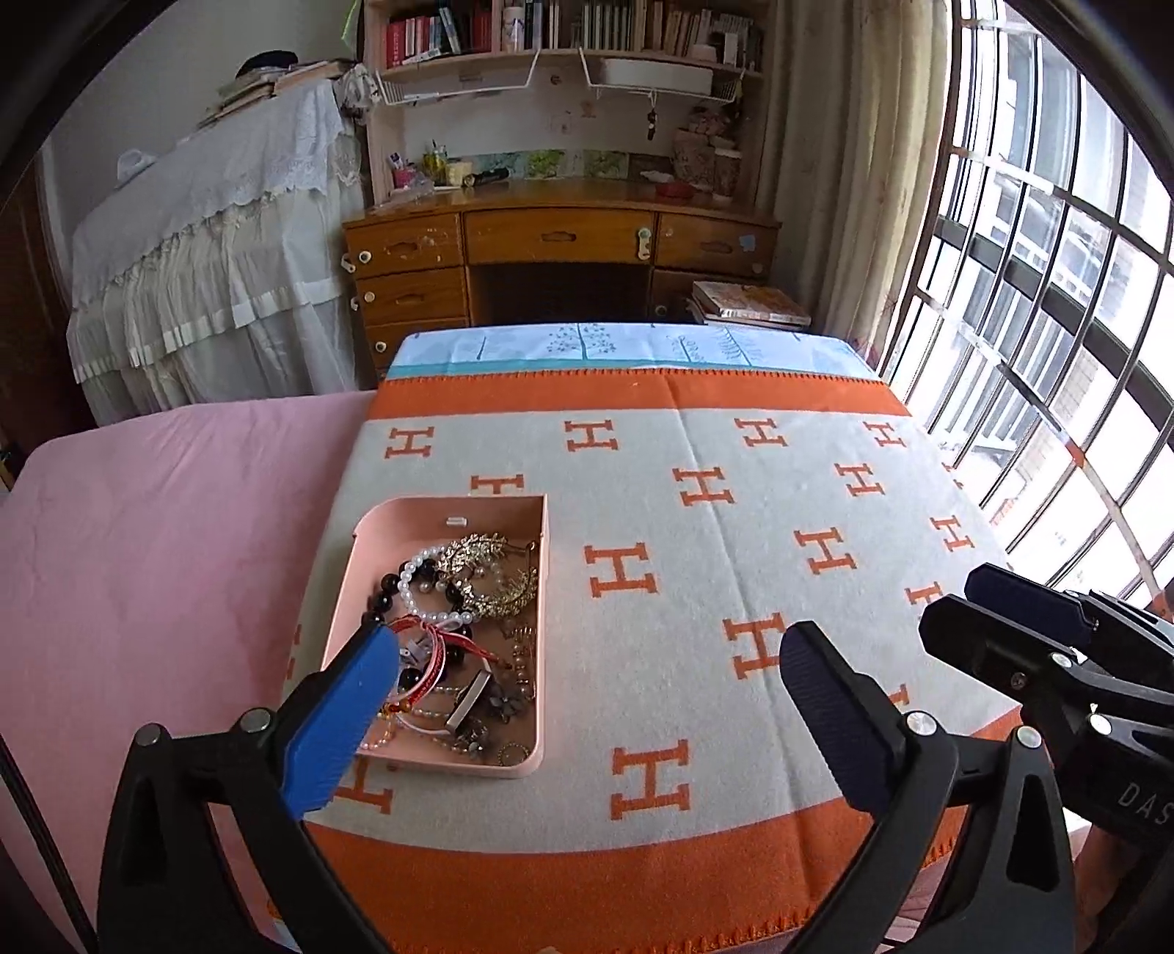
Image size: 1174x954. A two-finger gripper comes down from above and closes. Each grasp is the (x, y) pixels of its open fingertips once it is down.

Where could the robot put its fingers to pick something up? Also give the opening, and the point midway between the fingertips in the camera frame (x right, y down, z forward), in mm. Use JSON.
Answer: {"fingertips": [[500, 692], [587, 758]], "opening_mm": 63, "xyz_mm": [-24, 126, 228]}

